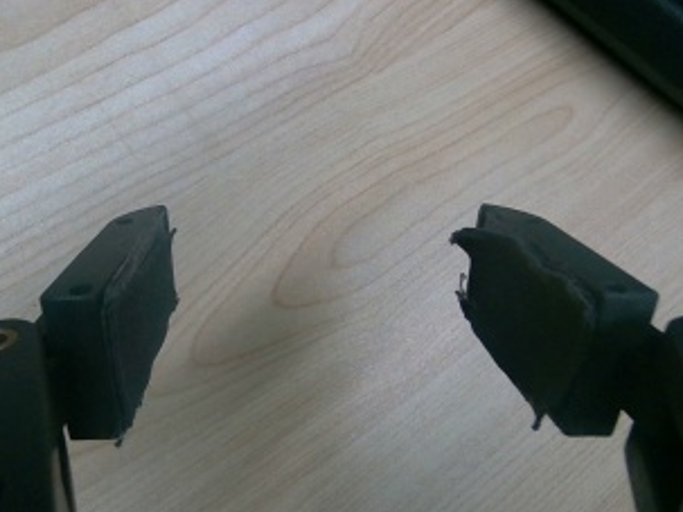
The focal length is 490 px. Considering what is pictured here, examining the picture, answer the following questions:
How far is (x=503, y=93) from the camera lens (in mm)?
177

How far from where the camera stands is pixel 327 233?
6.09 inches

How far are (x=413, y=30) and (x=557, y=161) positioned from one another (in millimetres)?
68

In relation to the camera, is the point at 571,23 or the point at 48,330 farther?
the point at 571,23

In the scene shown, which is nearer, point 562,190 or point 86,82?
point 86,82

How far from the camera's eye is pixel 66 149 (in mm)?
140

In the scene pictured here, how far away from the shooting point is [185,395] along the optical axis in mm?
137

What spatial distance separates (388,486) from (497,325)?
0.072 m

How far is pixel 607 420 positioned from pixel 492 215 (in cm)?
4.3

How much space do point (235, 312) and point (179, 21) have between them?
97 mm

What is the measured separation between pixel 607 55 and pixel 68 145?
0.627ft

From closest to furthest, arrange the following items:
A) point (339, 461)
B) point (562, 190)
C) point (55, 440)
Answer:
point (55, 440) < point (339, 461) < point (562, 190)

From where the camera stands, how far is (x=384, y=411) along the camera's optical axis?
14.9 cm

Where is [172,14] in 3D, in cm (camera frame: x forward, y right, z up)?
(15.5, -5.6, 7.9)

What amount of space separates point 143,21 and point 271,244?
84mm

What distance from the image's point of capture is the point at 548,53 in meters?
0.184

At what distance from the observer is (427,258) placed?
16.1 cm

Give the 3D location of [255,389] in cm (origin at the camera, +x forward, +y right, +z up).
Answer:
(14.2, -2.5, -3.9)

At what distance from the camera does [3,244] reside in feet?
0.433

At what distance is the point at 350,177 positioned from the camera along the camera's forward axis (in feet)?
0.523

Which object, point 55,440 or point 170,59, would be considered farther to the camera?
point 170,59

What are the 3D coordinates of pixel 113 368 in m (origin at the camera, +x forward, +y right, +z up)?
(0.073, -0.035, -0.018)

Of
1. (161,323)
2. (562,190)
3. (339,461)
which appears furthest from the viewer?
(562,190)
